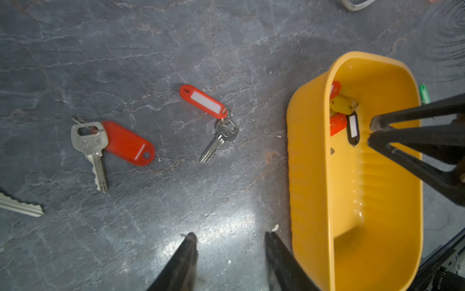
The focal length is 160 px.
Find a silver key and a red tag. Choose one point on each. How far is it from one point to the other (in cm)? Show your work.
Silver key: pixel (91, 143), depth: about 12.9 cm
Red tag: pixel (192, 95), depth: about 15.3 cm
Offset in the image plane: about 8.7 cm
Depth offset = 15.3 - 12.9 = 2.4 cm
Total distance = sqrt(offset in the image plane^2 + depth offset^2) = sqrt(8.7^2 + 2.4^2) = 9.0 cm
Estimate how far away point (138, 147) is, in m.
0.141
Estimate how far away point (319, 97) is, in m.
0.145
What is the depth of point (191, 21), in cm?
15.9
